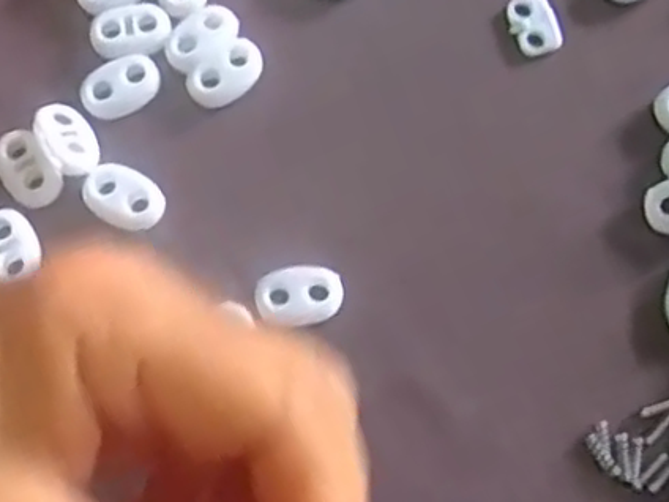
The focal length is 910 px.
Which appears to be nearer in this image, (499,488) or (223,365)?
(223,365)

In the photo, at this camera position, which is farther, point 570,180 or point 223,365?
point 570,180

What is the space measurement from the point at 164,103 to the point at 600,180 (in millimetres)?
124

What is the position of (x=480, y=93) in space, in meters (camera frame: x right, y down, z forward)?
(0.042, -0.045, 0.261)

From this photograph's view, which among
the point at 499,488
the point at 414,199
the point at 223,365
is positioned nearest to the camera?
the point at 223,365

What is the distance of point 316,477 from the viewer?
155mm

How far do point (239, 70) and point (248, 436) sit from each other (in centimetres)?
13.0

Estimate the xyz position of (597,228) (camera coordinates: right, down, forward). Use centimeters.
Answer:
(7.3, -0.6, 25.2)

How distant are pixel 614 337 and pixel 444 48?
9.4cm

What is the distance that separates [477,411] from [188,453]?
10.0cm

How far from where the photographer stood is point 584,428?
0.234 m

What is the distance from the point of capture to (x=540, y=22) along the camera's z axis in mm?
263

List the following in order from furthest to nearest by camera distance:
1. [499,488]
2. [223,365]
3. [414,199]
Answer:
1. [414,199]
2. [499,488]
3. [223,365]

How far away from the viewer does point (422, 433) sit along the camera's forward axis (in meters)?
0.232

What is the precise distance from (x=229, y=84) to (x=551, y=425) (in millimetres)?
126

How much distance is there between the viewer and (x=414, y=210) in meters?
0.252

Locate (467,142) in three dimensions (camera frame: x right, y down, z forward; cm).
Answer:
(3.8, -3.1, 25.8)

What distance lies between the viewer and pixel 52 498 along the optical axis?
0.151m

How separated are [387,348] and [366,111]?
0.068 meters

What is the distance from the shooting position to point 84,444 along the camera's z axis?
0.522 ft

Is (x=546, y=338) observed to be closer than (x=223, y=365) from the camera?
No

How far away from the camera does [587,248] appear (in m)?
0.250

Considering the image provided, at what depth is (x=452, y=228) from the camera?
25.1cm
